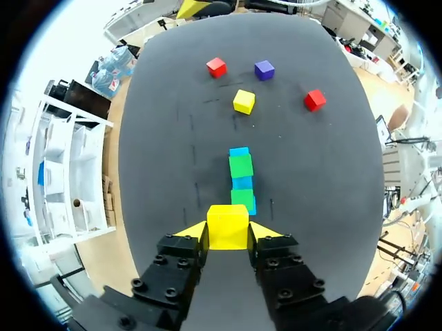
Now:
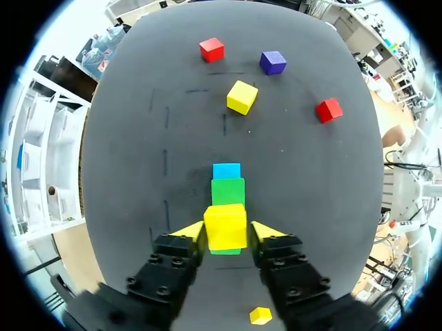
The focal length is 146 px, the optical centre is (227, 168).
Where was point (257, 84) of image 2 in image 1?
[255, 89]
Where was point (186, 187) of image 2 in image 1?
[211, 172]
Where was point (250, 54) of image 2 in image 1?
[246, 66]
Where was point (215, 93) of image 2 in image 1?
[224, 100]
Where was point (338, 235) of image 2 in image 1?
[342, 205]
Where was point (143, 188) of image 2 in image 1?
[177, 178]
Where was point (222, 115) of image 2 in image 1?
[232, 116]
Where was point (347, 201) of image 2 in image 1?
[345, 173]
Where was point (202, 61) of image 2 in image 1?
[210, 77]
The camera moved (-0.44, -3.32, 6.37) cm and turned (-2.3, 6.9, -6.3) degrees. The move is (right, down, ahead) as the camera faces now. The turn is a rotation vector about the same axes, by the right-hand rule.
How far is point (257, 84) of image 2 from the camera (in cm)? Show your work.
Same point in image 1: (255, 89)
Lens distortion: too large to triangulate
Depth by eye ≈ 19.5 cm
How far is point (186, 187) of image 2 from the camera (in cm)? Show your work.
Same point in image 1: (211, 172)
Lens distortion: small
Without the rotation = (211, 172) rotated by (2.3, -6.9, 6.3) degrees = (193, 163)
Disparity in y = 163 − 187 = -24 px
Pixels from centre = 163 − 168 = -5 px
Depth = (focal length × move down − pixels from centre × move ahead) / disparity = (146 × (-3.32) − (-5) × 6.37) / (-24) = (-484.72 − (-31.85)) / (-24) = -452.87 / (-24) = 18.9 cm
